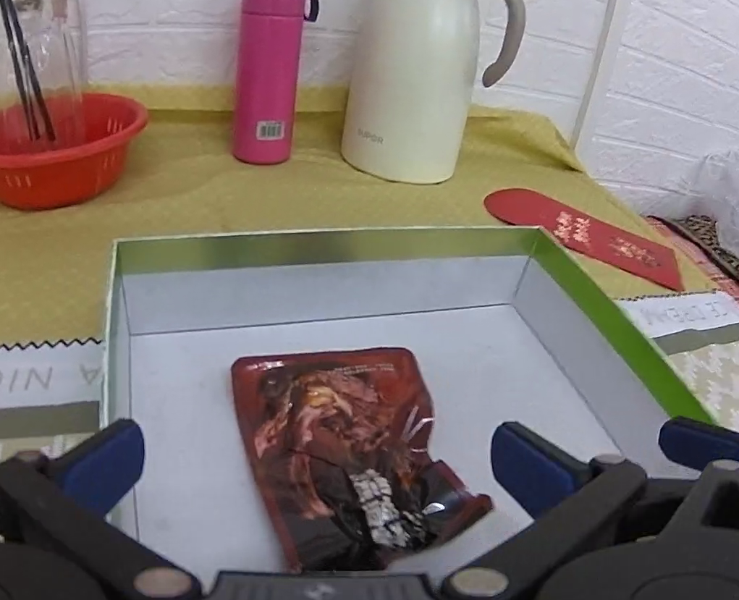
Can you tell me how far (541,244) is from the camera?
0.363 meters

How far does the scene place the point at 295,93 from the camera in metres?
0.522

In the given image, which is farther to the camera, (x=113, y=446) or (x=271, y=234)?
(x=271, y=234)

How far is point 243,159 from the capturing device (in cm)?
53.8

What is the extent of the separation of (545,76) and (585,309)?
476 millimetres

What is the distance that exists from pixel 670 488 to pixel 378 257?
0.832 ft

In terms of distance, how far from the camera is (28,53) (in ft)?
1.139

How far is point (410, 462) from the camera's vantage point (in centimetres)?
24.9

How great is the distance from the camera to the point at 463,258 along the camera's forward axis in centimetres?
35.4

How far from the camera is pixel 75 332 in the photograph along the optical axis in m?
0.299

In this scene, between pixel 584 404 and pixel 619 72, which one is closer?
pixel 584 404

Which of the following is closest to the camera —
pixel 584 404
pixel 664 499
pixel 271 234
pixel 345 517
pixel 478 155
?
pixel 664 499

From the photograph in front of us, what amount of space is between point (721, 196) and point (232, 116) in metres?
0.897

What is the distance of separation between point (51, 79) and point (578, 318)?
45.3 centimetres

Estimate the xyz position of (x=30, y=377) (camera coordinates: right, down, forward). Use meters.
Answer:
(-0.193, 0.045, 0.262)

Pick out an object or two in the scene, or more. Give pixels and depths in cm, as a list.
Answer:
- red envelope (583, 234): 53.1 cm
- dark red snack packet (351, 451): 25.3 cm
- white thermos jug (423, 60): 49.2 cm
- red basket (54, 159): 35.6 cm
- green-rimmed box (307, 244): 30.7 cm
- pink bottle (271, 67): 48.6 cm

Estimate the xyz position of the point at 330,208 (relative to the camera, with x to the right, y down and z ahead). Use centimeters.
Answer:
(-3.5, -8.4, 48.9)

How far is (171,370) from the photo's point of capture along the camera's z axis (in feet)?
0.948
